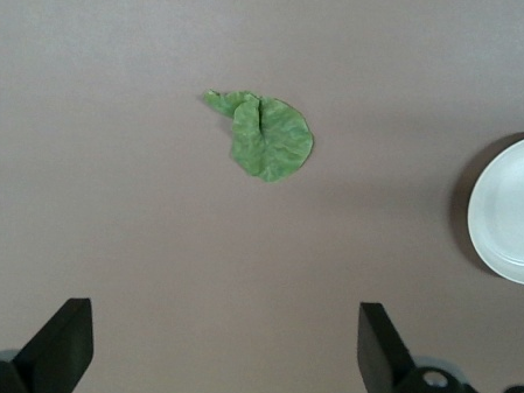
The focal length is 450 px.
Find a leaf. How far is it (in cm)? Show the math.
Pixel: (272, 138)
Opposite edges: (246, 91), (286, 176)
Size in pixels = √((286 − 246)² + (176 − 91)²) = 94 px
Physical size ≈ 12.0 cm
Depth = focal length × physical size / size in pixels = 450 × 12.0 / 94 = 57.4 cm
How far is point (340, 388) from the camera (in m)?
0.638
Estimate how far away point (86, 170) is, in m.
0.600
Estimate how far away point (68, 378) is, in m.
0.132
